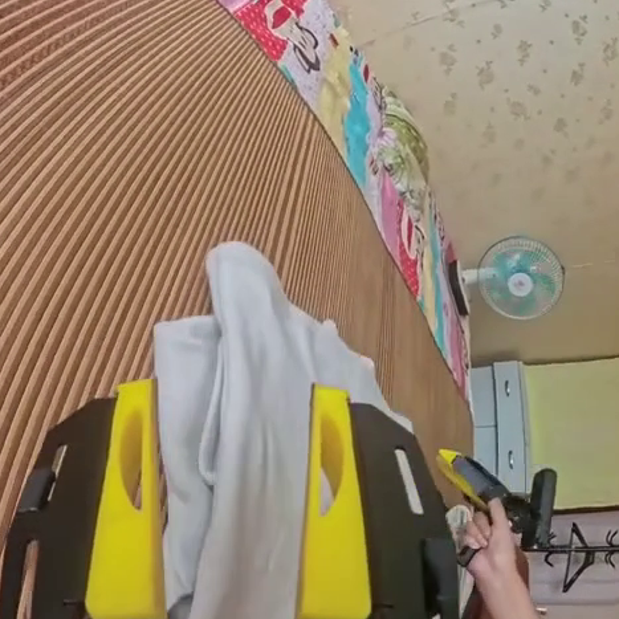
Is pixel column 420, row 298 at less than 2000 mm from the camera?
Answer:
yes
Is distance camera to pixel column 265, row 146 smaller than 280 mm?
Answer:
no
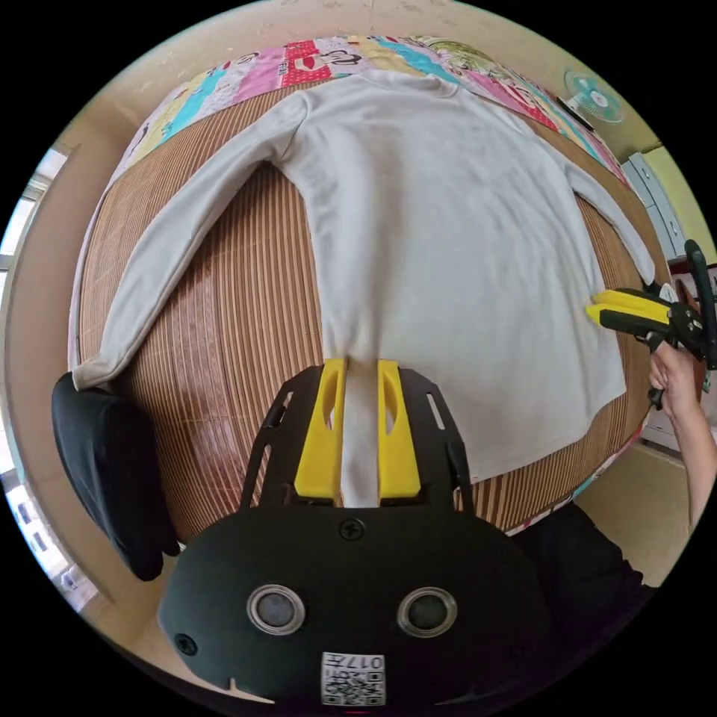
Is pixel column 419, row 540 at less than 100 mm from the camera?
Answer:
yes
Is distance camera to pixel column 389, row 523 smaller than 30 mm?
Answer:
no
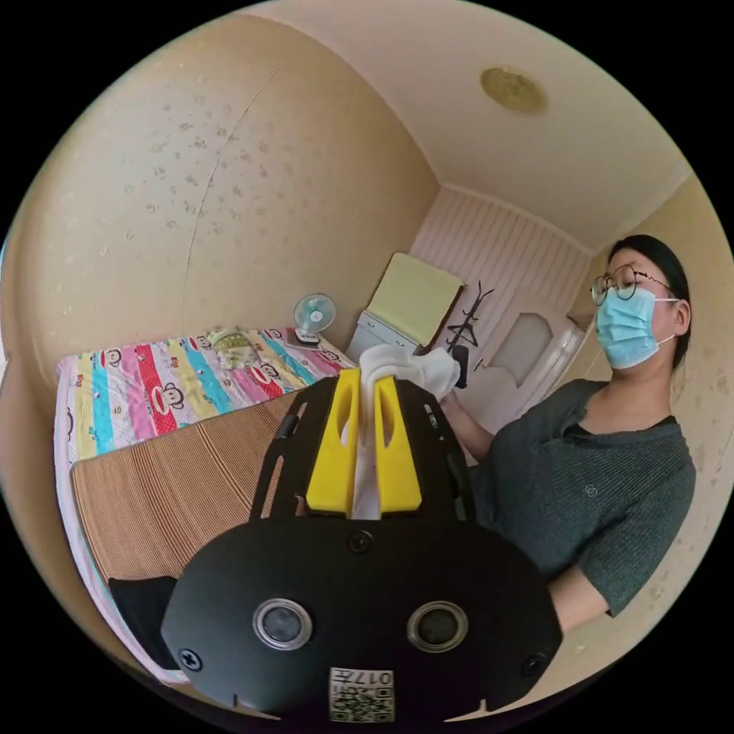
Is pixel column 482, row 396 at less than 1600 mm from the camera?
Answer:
no
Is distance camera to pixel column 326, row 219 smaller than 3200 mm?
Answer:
yes
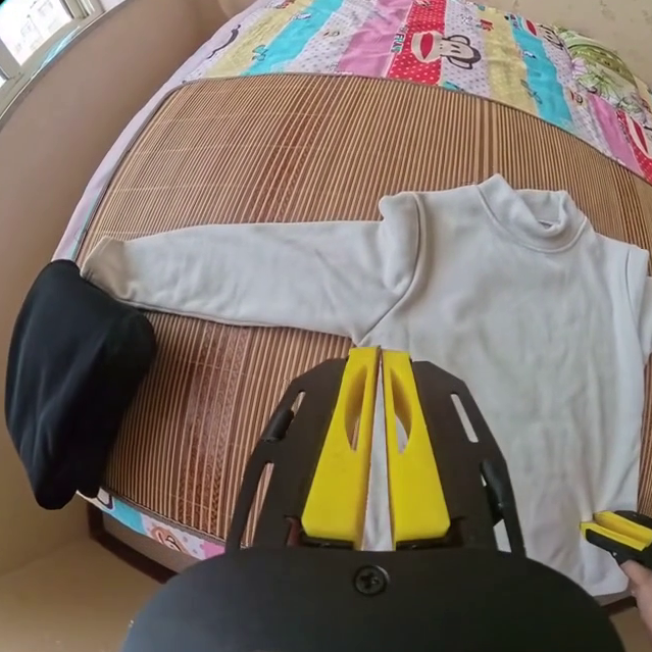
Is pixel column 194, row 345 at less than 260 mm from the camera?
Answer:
no
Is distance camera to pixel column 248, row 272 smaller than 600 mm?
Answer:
yes
